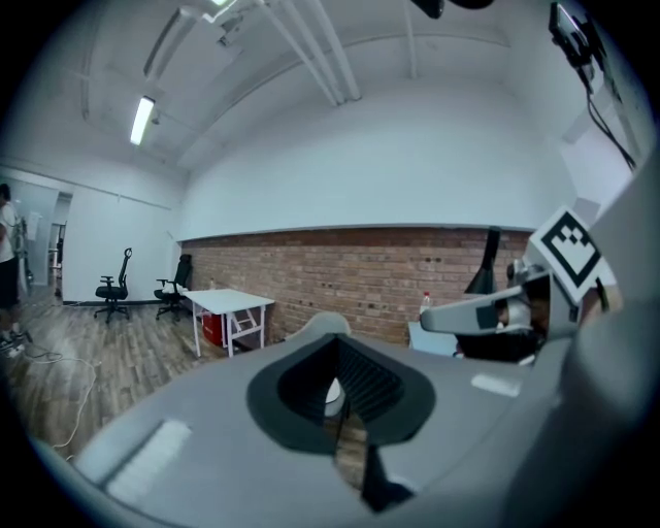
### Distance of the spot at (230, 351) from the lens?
about 1.01 m

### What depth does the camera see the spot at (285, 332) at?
about 1.39 m

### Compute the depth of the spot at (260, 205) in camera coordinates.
about 1.46 m

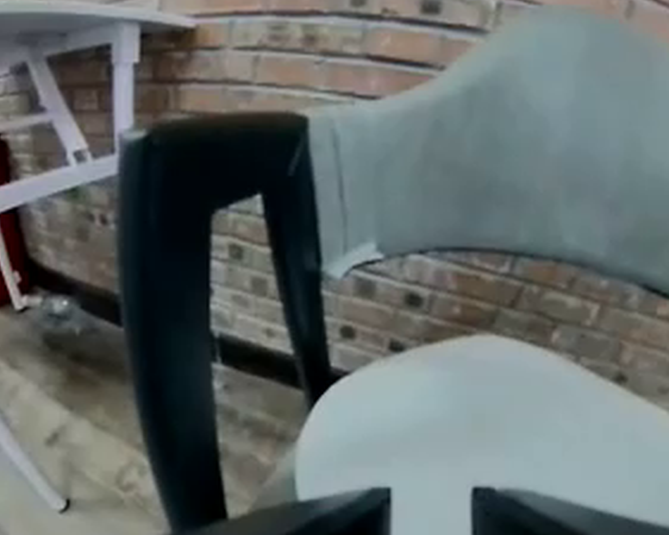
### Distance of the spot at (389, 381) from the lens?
about 0.26 m

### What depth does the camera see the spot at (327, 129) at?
about 0.21 m

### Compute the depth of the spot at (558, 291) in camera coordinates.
about 0.52 m

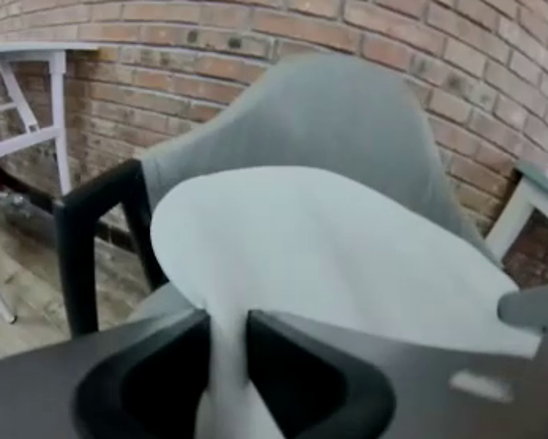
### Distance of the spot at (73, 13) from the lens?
about 0.39 m

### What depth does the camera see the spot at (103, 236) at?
about 0.84 m

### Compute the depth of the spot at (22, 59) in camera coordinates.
about 0.29 m

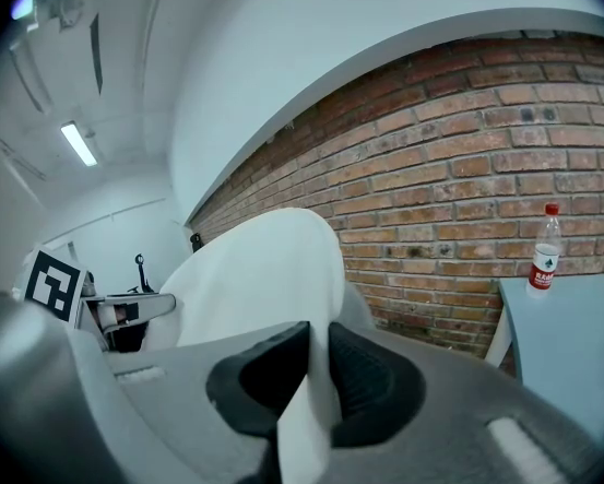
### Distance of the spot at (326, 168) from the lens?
about 0.60 m

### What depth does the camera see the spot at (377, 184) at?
about 0.49 m

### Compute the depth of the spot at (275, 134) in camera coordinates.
about 0.72 m

